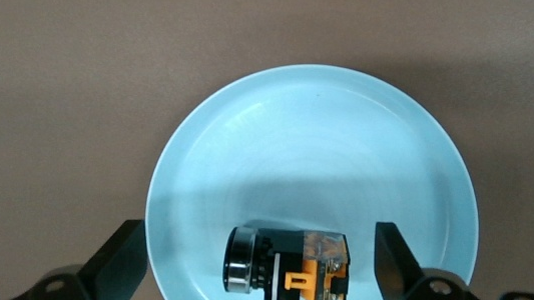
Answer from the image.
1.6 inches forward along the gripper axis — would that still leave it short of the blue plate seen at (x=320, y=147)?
yes

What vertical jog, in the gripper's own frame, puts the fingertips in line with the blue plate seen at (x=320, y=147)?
1.0 inches up

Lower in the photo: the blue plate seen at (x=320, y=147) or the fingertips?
the fingertips

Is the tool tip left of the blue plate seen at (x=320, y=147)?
yes

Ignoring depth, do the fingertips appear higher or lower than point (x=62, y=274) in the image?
higher

